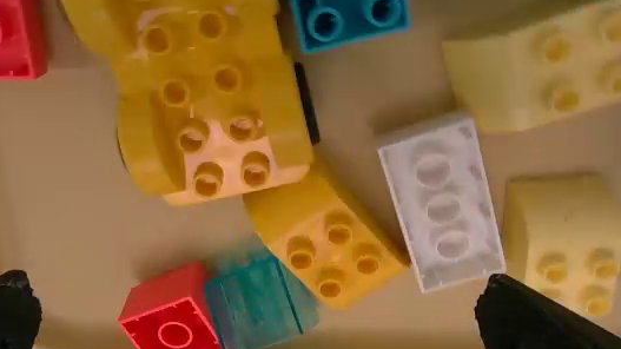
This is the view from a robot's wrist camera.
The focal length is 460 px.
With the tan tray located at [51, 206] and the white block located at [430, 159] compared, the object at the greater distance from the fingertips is the tan tray.
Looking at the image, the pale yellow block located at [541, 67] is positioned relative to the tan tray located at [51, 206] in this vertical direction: up.
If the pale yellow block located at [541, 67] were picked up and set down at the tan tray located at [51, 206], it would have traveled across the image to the left.
